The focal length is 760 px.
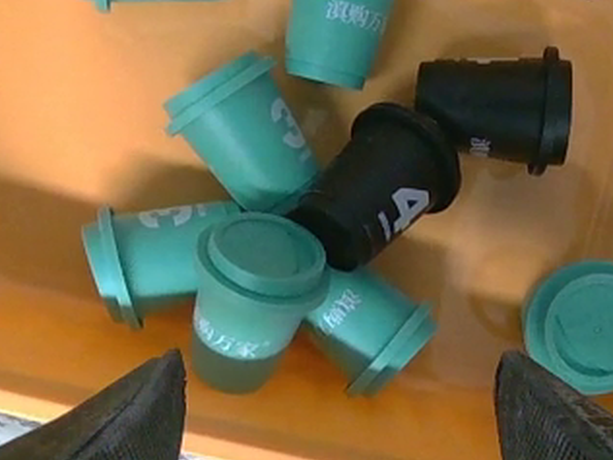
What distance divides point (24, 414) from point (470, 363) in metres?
0.133

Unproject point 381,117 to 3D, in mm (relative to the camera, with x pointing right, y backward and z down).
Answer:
(21, -215, -31)

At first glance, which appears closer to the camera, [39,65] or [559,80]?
[559,80]

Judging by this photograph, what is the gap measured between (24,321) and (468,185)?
0.139m

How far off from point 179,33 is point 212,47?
0.035ft

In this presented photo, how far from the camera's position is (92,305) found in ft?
0.783

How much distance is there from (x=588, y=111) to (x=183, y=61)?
0.127 meters

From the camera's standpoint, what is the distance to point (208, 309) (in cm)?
19.5

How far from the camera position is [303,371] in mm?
231

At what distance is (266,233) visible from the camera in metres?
0.200

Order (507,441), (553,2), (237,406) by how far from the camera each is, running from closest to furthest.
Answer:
(507,441) < (237,406) < (553,2)

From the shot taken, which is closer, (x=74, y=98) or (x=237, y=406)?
(x=237, y=406)

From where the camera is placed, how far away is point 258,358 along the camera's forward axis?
19.9 centimetres

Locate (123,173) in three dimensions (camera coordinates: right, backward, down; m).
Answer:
(-0.056, -0.241, -0.017)

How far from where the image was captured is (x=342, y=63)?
0.705ft

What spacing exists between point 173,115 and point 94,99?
0.041 meters

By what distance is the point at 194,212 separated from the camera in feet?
0.721

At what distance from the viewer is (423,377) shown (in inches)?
9.41

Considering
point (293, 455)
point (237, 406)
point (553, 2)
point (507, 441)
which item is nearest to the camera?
point (507, 441)

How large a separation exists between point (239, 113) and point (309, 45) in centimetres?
2.7

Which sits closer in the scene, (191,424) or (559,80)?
(191,424)

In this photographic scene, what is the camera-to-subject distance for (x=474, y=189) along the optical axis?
23.9 cm

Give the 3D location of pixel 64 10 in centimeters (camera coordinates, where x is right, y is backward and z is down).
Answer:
(-7.3, -23.9, -6.6)
